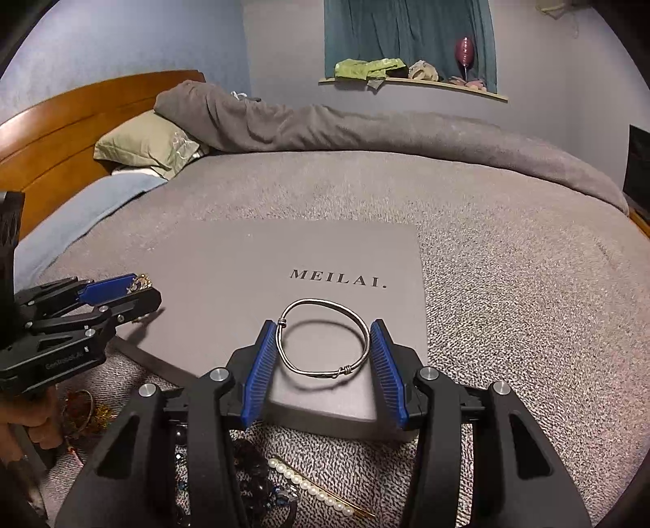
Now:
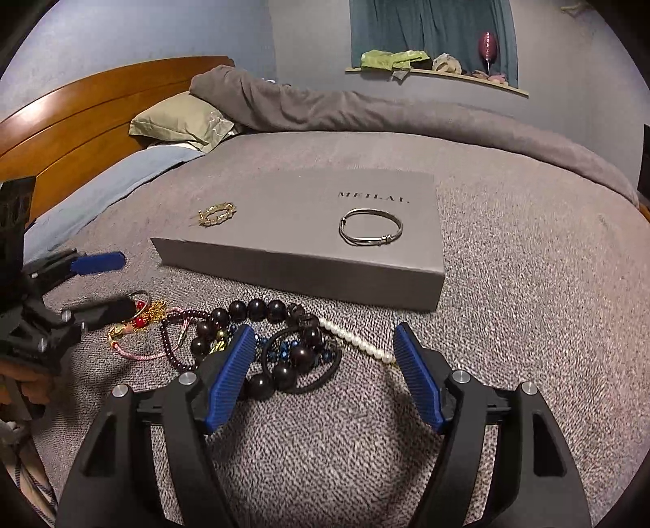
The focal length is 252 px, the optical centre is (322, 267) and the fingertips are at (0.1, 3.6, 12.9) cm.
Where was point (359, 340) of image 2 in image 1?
[317, 491]
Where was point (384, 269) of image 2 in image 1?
[338, 419]
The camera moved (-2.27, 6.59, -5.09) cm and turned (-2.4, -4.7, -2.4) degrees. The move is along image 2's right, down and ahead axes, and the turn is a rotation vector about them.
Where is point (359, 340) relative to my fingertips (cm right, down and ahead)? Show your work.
In image 1: (317, 491)
Lens distortion: too large to triangulate
Depth by eye ≈ 14.6 cm
Right of the camera ≈ 2.3 cm
Down from the camera ≈ 4.4 cm
Offset = (right, down, depth) - fingertips = (2.3, 4.4, 14.6) - (0.1, 3.6, 12.9) = (2.2, 0.8, 1.7) cm
Would the fingertips close on that exact spot? maybe
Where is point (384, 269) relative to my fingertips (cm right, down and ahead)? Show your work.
In image 1: (338, 419)
Lens distortion: too large to triangulate
Depth by eye ≈ 15.3 cm
Right of the camera ≈ 3.9 cm
Down from the camera ≈ 0.2 cm
Offset = (right, down, depth) - fingertips = (3.9, 0.2, 15.3) - (0.1, 3.6, 12.9) = (3.8, -3.4, 2.4) cm
Would the fingertips close on that exact spot? no
